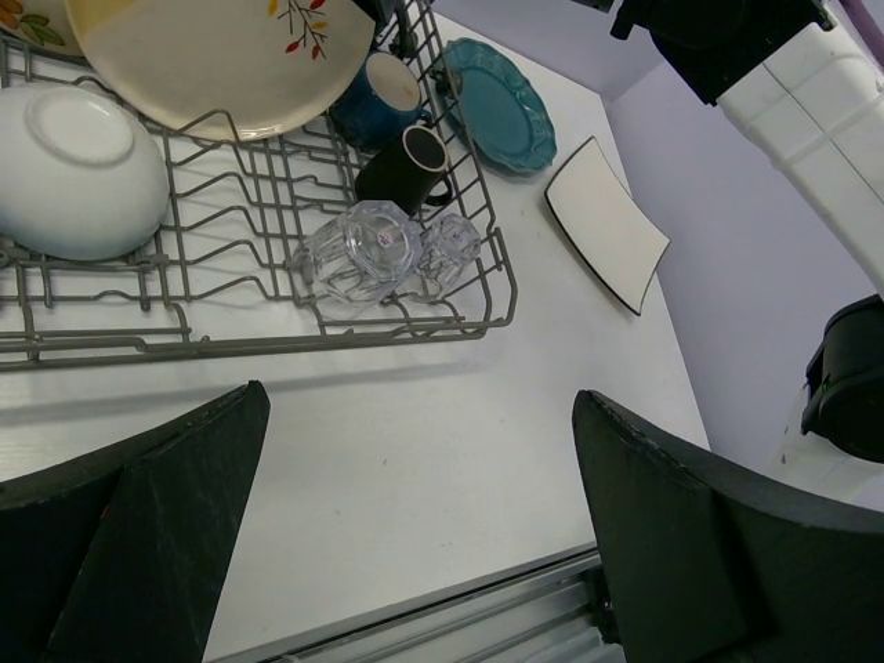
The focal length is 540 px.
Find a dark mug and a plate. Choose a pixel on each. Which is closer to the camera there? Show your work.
Dark mug: at (409, 166), depth ~ 47.9 cm
Plate: at (271, 62), depth ~ 43.2 cm
Comparison: 43.2 < 47.9
Closer: plate
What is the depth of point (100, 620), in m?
0.079
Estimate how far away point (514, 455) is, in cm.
55.0
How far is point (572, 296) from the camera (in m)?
0.699
